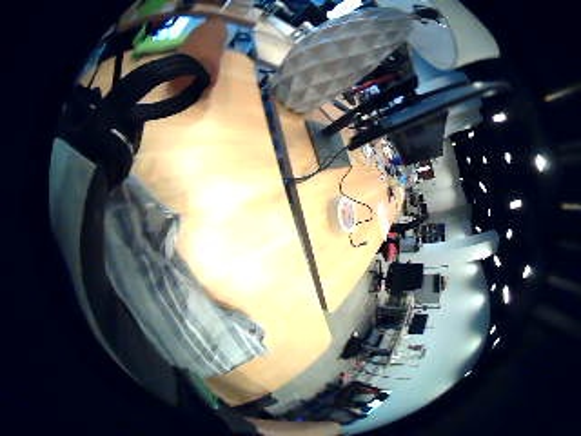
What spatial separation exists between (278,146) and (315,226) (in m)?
0.243

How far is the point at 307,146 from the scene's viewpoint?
0.432 metres

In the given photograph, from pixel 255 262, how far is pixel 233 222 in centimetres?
7.7

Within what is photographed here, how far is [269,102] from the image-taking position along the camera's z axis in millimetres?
393

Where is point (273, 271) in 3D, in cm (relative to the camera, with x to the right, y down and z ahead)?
(-3.6, 13.1, 23.3)

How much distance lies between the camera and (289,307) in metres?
0.224

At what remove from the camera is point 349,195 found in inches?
20.14

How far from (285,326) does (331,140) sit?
577 mm

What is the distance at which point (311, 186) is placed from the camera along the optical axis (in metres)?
0.405

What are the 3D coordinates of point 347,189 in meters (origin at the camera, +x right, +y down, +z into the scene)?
(0.207, -0.034, 0.512)

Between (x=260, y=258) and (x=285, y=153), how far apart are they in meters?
0.270

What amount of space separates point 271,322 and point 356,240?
387 millimetres

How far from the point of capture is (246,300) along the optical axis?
18.7 cm

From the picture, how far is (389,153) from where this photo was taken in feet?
3.458

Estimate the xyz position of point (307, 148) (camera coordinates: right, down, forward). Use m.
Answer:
(0.046, -0.161, 0.429)

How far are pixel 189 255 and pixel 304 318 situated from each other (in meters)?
0.247

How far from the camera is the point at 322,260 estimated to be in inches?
13.71

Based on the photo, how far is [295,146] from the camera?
0.394 metres
